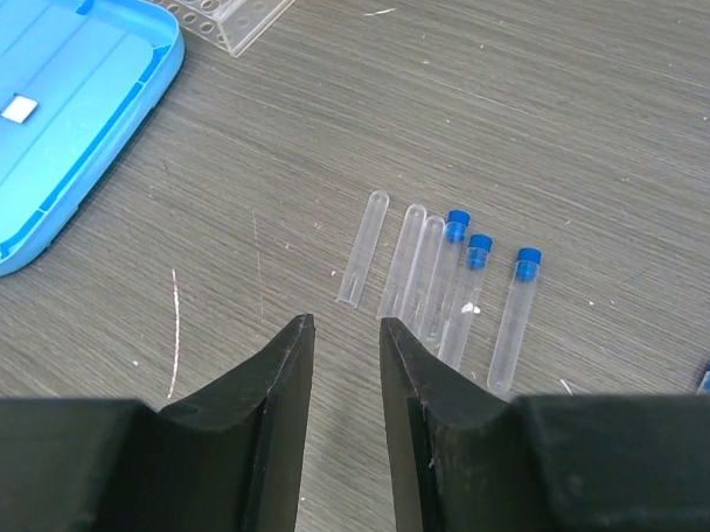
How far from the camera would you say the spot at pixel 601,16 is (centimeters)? 33.2
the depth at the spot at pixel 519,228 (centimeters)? 27.8
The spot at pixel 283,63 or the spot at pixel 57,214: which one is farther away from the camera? spot at pixel 283,63
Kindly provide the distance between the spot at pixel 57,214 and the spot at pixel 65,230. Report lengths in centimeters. 1.7
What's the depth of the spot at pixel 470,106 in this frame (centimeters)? 31.3
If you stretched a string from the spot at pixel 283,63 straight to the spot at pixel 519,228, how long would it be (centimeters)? 20.9
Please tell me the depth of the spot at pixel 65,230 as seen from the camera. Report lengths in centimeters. 30.5
